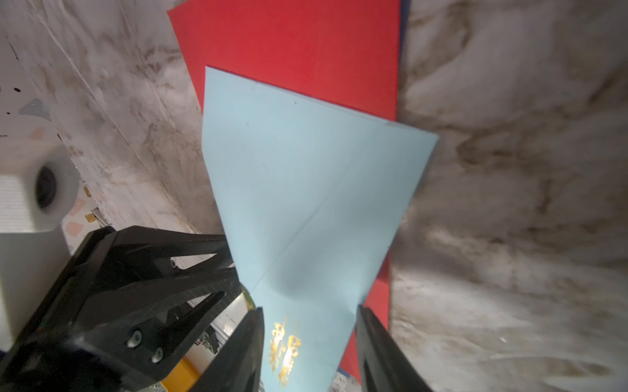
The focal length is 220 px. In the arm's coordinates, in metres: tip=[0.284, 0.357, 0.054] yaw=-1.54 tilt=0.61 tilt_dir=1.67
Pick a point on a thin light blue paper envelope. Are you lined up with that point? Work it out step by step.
Thin light blue paper envelope: at (315, 169)
Going straight down, the gripper lands at: (346, 268)
Error right in the image ≈ -0.016 m
Error up in the image ≈ 0.054 m
Image right, in the arm's axes = (cos(yaw), sin(yaw)) = (cos(-1.54), sin(-1.54)) = (0.031, -1.000)
Image up, in the arm's axes = (-sin(yaw), cos(yaw)) = (1.000, 0.031)
Move = error right · image right + error up · image up = -0.016 · (0.031, -1.000) + 0.054 · (1.000, 0.031) = (0.054, 0.018) m
Goal = tip + move = (0.284, 0.357) + (0.054, 0.018) = (0.338, 0.375) m
Length of the move = √(0.054² + 0.018²) = 0.057 m
Lined up (within 0.02 m)? 0.057 ≥ 0.02, so no
